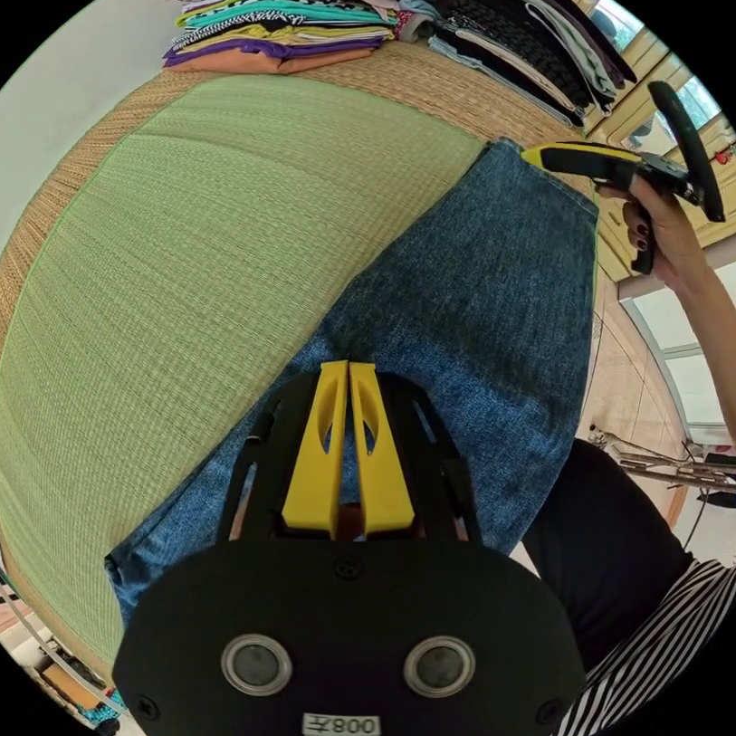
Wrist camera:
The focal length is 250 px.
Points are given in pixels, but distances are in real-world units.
- measured distance the spot at (220,410) to the spot at (129,303): 0.196m
- true distance the spot at (140,327) to the spot at (181,300): 0.066m
- the spot at (503,337) camera distance: 0.257m
- the spot at (140,327) depth value: 0.228m
- the spot at (194,442) camera depth: 0.229m
